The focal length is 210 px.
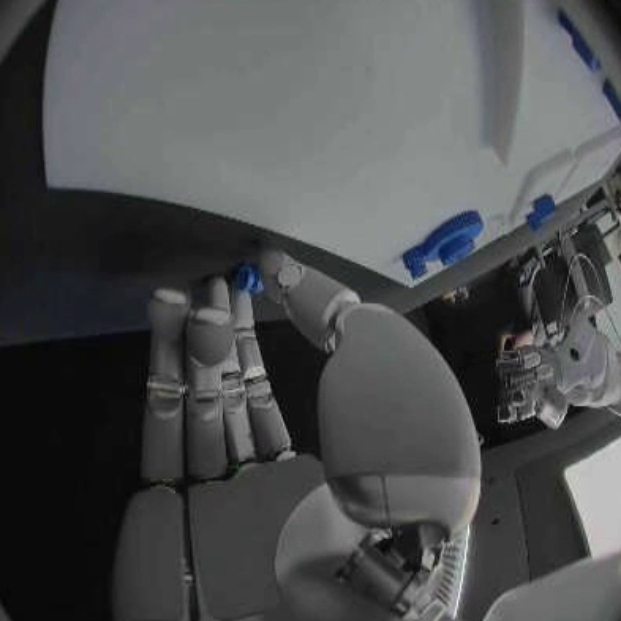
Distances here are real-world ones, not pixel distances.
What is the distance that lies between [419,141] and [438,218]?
0.286ft

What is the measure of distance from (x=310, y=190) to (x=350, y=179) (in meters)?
0.02

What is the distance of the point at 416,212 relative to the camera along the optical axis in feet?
0.43

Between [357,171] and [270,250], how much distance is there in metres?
0.06

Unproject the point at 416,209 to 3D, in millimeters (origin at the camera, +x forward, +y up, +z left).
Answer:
(128, 55, -71)

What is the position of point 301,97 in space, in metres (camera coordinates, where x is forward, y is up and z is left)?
(0.052, 0.051, 0.002)

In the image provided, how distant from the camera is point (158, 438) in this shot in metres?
0.07

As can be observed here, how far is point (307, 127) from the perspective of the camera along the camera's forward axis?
62 millimetres

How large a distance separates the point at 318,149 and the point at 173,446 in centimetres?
11.1

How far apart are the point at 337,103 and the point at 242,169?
0.122ft

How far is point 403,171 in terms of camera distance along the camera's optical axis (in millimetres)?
94

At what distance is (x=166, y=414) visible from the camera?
0.07 metres

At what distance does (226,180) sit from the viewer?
0.07 metres

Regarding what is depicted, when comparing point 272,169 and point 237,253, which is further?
point 237,253

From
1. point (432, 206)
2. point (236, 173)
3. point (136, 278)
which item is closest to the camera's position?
point (236, 173)

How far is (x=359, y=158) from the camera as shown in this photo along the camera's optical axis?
81 millimetres

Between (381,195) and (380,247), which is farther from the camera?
(380,247)

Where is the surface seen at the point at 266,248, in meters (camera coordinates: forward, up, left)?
(0.121, 0.029, 0.025)

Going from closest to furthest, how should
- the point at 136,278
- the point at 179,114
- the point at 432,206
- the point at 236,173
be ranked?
1. the point at 179,114
2. the point at 236,173
3. the point at 136,278
4. the point at 432,206

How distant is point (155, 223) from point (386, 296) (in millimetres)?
361

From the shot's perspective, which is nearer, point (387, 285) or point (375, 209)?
point (375, 209)

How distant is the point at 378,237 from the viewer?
0.493ft

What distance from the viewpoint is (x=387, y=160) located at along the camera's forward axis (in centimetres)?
8.5
